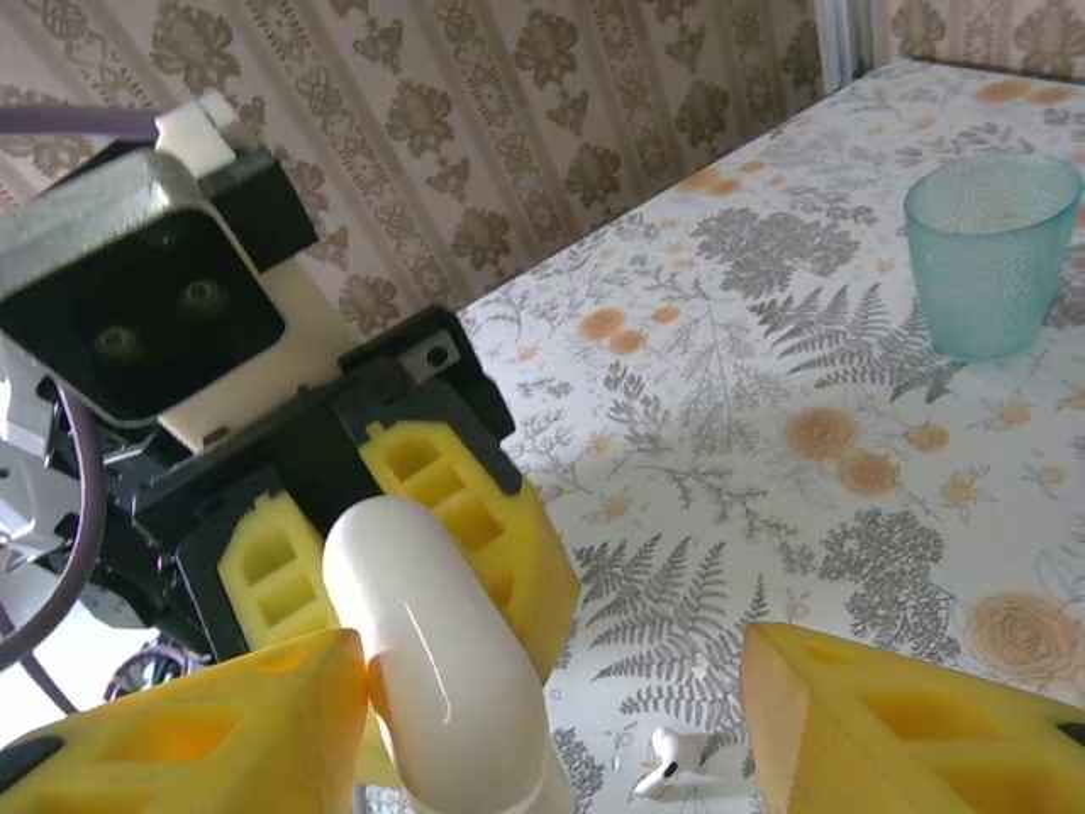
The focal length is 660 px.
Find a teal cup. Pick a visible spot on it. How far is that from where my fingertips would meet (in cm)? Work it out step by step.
Where the fingertips would meet: at (555, 658), depth ≈ 9.3 cm
Teal cup: at (985, 250), depth ≈ 32.1 cm
Forward = object depth - fingertip depth = 32.1 - 9.3 = 22.8 cm
Right of the fingertips ≈ 21.4 cm
Down from the fingertips ≈ -11.2 cm
Distance = √(forward² + right² + down²) = √(22.8² + 21.4² + (-11.2)²) = 33.2 cm
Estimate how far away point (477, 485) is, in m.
0.14
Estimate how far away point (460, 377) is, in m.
0.19
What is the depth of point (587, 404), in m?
0.49
